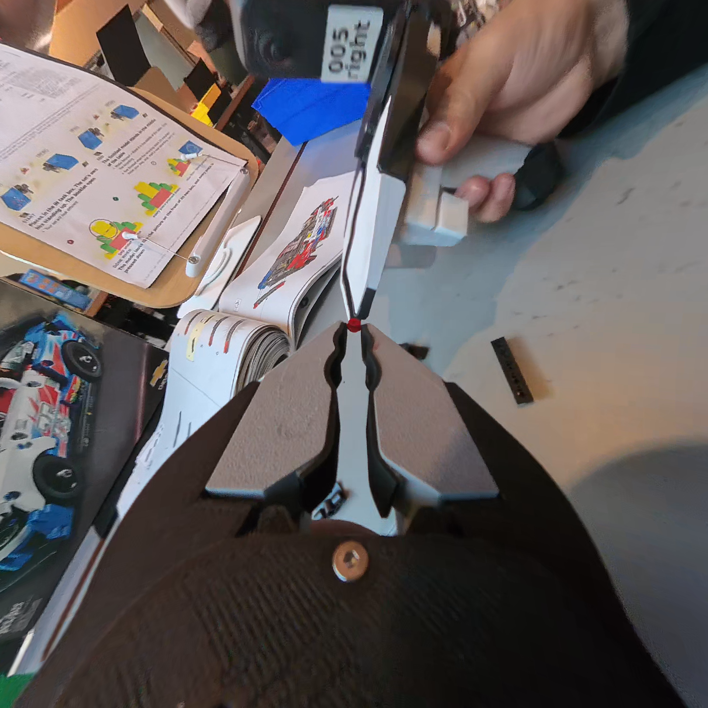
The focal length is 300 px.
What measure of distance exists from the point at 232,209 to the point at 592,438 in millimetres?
517

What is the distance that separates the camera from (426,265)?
19.1cm

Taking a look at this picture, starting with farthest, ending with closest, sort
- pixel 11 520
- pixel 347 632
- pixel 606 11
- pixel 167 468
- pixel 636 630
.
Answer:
pixel 11 520 → pixel 606 11 → pixel 636 630 → pixel 167 468 → pixel 347 632

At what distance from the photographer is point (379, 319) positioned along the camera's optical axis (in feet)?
0.817

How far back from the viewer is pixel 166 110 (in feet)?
1.579

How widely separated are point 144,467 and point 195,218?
350 mm

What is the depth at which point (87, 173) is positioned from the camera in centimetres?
40.5

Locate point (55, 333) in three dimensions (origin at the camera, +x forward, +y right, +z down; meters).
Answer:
(0.367, -0.368, -0.026)

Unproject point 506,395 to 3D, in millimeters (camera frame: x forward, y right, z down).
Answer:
(162, 83, 23)

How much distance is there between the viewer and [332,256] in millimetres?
318

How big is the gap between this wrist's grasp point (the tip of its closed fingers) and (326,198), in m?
0.336

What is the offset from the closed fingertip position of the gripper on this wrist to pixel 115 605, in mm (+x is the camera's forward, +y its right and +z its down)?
(-104, -38, 55)

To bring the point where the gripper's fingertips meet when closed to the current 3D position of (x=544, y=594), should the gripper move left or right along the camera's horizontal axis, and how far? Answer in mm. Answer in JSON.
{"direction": "right", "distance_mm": 30}

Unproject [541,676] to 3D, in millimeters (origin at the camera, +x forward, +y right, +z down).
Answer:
(39, 24, 42)

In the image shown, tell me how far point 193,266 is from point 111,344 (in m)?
0.155

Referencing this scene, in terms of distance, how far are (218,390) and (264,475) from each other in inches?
9.48

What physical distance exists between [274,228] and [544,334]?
1.506 ft

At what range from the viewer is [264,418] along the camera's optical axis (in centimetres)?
8.2

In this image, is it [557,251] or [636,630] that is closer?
[636,630]

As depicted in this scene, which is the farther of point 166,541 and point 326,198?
point 326,198

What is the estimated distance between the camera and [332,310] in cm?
29.4

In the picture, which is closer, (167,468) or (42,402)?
(167,468)

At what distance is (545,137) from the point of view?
6.92 inches

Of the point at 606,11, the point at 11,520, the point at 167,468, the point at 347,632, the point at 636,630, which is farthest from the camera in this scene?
the point at 11,520

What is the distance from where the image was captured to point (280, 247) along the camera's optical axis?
42.5cm

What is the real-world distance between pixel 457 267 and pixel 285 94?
1.705 ft

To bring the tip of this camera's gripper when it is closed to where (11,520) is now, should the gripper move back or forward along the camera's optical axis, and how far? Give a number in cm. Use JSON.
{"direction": "forward", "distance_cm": 19.9}
